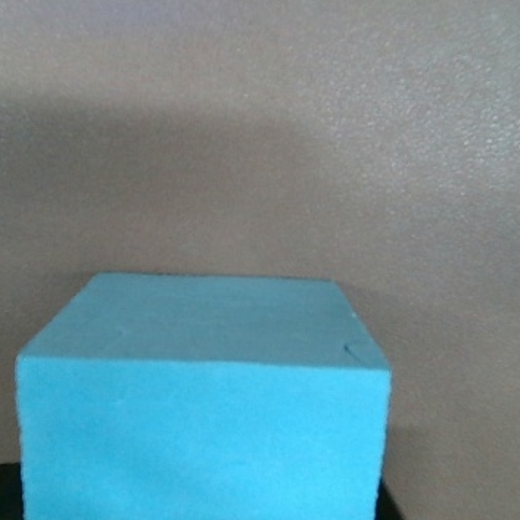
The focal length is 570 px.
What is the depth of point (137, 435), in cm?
9.4
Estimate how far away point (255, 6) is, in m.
0.134
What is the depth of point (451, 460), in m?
0.156
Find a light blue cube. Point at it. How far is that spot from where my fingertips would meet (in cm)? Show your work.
Where the fingertips would meet: pixel (186, 470), depth ≈ 16.4 cm
Light blue cube: pixel (202, 424), depth ≈ 9.3 cm
Ahead = object depth - fingertip depth = 9.3 - 16.4 = -7.1 cm
Right of the fingertips ≈ 0.7 cm
Down from the fingertips ≈ -3.3 cm
Distance = √(ahead² + right² + down²) = √((-7.1)² + 0.7² + (-3.3)²) = 7.9 cm
